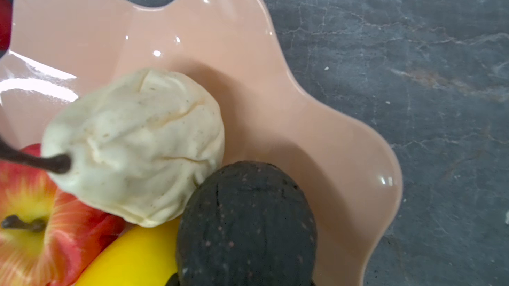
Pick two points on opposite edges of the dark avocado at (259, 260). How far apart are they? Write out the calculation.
Actual size ~ 4.4 cm
Edge pixels: (176, 258), (314, 262)
Apparent size = sqrt((314 - 176)**2 + (262 - 258)**2) = 138 px
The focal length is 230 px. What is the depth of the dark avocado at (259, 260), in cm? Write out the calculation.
Distance from the camera = focal length * actual size / apparent size = 230 * 4.4 / 138 = 7.3 cm
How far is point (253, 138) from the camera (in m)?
0.137
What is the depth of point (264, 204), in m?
0.078
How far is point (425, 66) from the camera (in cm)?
16.2
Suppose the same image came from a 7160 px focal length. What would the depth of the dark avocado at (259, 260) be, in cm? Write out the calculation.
Distance from the camera = focal length * actual size / apparent size = 7160 * 4.4 / 138 = 228.3 cm
